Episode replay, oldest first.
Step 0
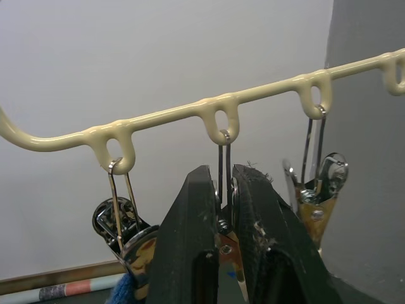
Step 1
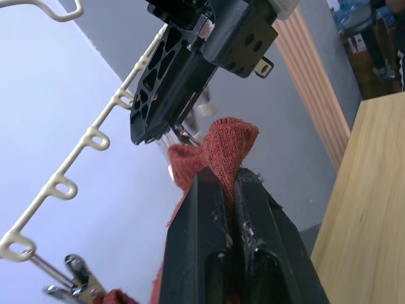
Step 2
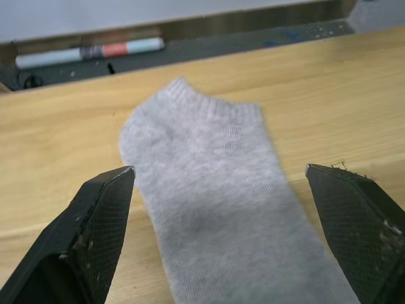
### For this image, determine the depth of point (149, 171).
Point (149, 171) sits about 155 mm away.

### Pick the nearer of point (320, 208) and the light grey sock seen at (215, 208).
point (320, 208)

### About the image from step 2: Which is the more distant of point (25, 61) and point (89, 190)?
My answer is point (25, 61).

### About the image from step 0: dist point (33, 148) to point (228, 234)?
It's about 86 mm.

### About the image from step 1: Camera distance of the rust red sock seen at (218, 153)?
Estimated at 85 mm.

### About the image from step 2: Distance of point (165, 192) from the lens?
I'd say 149 mm.

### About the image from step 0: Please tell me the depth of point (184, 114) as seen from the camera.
It's about 110 mm away.

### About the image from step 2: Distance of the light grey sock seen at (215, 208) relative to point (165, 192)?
Approximately 31 mm.

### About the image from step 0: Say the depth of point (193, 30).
Depth: 757 mm.

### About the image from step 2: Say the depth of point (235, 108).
Approximately 170 mm.

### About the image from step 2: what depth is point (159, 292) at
127 mm from the camera.

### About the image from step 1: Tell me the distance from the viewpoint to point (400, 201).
Estimated at 263 mm.

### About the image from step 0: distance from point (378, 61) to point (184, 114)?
They're about 107 mm apart.

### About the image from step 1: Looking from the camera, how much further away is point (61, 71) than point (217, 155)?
My estimate is 719 mm.

